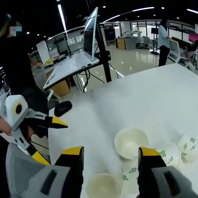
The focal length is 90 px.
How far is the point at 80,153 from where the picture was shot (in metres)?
0.08

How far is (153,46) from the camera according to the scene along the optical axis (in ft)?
9.68

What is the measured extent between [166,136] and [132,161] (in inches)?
5.20

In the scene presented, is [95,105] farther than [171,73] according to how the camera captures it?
No

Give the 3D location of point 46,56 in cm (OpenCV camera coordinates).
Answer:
(-331.4, -259.8, 410.0)

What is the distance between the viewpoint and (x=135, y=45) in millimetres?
3489

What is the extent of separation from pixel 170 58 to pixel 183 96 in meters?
1.78

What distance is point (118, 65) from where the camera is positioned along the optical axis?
96.59 inches

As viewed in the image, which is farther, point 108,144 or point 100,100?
point 100,100

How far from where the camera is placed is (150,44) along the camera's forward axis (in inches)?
128.11

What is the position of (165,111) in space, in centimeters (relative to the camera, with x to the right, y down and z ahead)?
(24.6, 4.3, 25.0)

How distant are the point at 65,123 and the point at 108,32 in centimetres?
565.2

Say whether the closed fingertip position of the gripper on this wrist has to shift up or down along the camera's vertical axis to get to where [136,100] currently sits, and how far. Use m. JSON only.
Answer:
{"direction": "up", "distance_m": 0.056}

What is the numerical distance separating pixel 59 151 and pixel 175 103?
496mm

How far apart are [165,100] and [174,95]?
0.228 feet

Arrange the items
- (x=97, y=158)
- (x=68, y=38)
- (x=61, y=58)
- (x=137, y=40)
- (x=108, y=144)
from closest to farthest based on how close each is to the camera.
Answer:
(x=97, y=158)
(x=108, y=144)
(x=61, y=58)
(x=137, y=40)
(x=68, y=38)

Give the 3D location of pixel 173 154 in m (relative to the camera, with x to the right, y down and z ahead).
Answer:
(0.155, 0.120, 0.101)

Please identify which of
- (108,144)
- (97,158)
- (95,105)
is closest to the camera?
(97,158)

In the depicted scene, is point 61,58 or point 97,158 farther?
point 61,58

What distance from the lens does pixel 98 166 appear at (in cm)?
18.6

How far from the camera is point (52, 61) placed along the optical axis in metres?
1.55

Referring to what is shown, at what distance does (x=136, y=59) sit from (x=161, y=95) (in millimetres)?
2913

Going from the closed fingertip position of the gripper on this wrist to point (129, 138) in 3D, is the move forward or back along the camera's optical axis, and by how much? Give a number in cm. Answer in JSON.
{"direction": "forward", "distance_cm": 5.9}

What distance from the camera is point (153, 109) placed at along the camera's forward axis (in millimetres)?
271

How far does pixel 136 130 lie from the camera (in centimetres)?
16.7

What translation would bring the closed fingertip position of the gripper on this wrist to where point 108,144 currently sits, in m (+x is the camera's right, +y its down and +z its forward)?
(-0.002, 0.073, 0.107)

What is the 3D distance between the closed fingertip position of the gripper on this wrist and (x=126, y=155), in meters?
0.12
